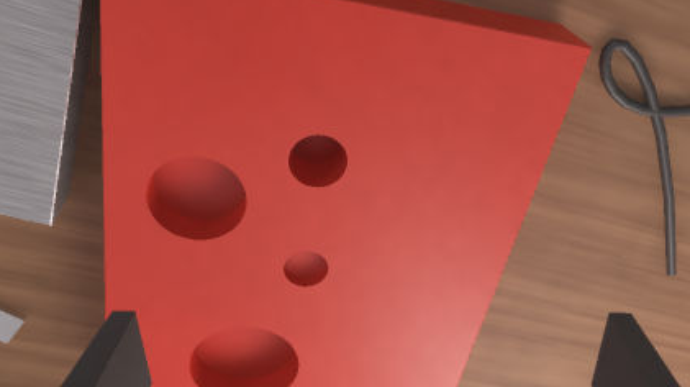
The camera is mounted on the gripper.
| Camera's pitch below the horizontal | 59 degrees |
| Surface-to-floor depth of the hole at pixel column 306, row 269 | 0.6 centimeters |
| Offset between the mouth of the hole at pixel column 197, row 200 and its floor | 1.3 centimeters |
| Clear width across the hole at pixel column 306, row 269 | 1.7 centimeters |
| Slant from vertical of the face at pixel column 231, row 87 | 90 degrees |
